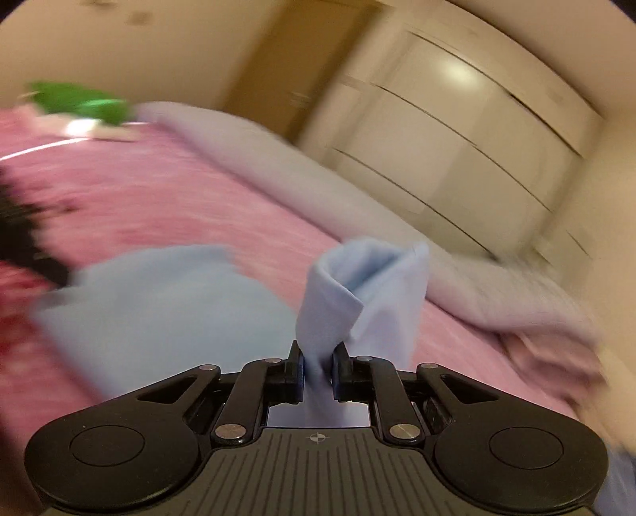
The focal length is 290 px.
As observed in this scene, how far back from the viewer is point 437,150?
2.051 m

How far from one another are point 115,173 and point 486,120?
2435 mm

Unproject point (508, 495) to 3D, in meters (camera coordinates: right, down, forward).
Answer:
(0.034, 0.039, 0.033)

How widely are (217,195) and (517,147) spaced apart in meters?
2.405

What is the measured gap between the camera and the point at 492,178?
6.560 feet

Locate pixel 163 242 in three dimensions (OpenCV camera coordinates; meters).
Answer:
(-0.180, -0.039, 0.317)

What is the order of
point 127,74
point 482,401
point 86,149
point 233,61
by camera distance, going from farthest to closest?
point 233,61 > point 127,74 > point 86,149 > point 482,401

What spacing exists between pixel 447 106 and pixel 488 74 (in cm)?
49.9

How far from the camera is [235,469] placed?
0.045 meters

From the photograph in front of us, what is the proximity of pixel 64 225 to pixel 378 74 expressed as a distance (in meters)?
2.391

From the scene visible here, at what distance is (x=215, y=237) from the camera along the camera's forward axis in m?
0.380

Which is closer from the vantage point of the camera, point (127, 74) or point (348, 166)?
point (127, 74)

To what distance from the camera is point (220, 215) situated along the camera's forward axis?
0.445m

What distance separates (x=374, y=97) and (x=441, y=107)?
53.8 cm

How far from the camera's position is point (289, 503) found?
38mm

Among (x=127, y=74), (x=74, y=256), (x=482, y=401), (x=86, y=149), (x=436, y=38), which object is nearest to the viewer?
(x=482, y=401)

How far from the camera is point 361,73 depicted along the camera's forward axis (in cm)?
194.4

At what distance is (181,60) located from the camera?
159.7cm

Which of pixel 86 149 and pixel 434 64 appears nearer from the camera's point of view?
pixel 86 149

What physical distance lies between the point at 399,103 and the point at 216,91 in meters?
1.550

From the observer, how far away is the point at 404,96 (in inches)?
76.65

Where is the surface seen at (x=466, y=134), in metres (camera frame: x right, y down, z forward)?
(1.180, -1.108, 1.930)

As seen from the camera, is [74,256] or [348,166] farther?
[348,166]
